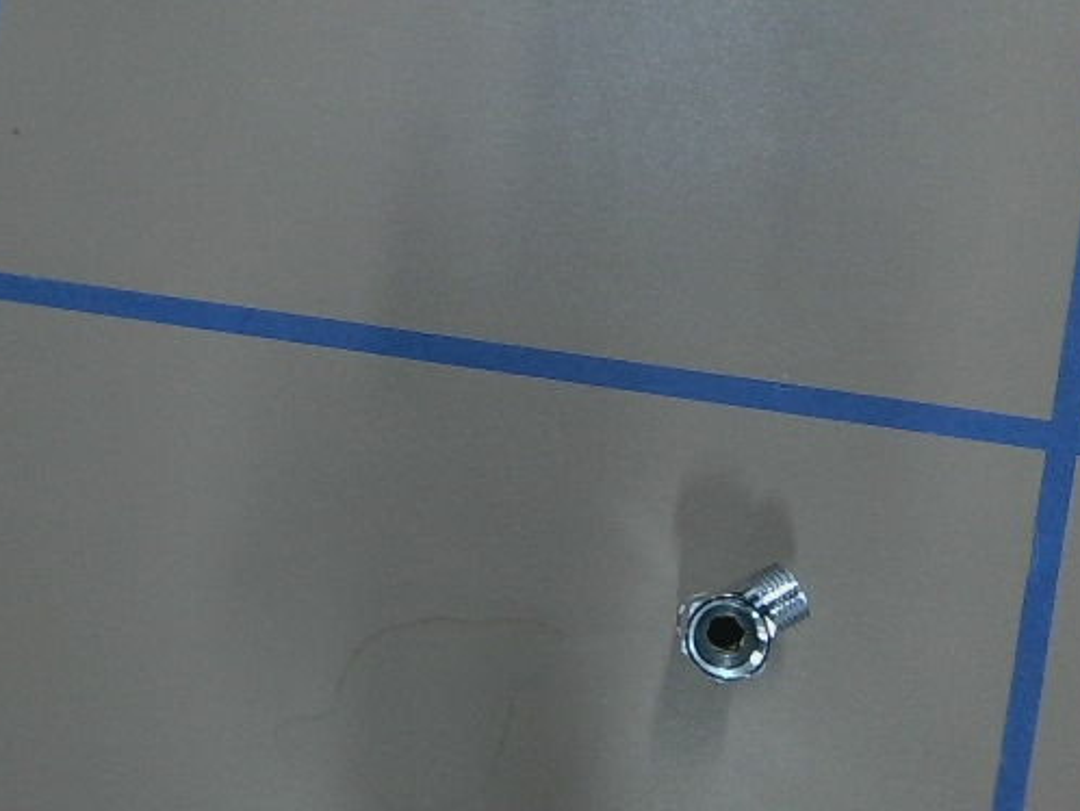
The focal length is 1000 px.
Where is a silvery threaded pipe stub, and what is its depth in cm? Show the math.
Pixel: (729, 629)
Edge pixels: (731, 590), (762, 669)
Span in the image = √((762 − 731)² + (669 − 590)²) = 85 px
Real span ≈ 2.3 cm
Distance = focal length × real span ÷ span in the image = 1000 × 2.3 ÷ 85 = 27.1 cm
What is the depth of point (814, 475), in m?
0.34
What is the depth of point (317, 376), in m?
0.35
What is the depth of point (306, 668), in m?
0.35
